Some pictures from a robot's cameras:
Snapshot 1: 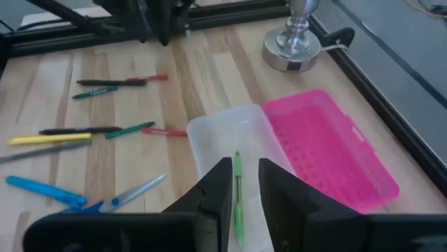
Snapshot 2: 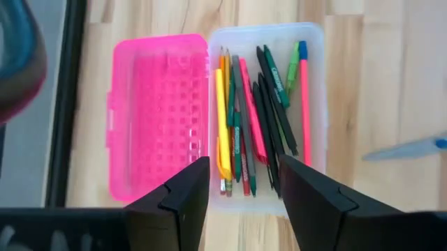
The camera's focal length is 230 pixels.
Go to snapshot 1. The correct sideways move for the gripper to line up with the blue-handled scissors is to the left.
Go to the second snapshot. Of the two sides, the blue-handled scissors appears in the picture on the right.
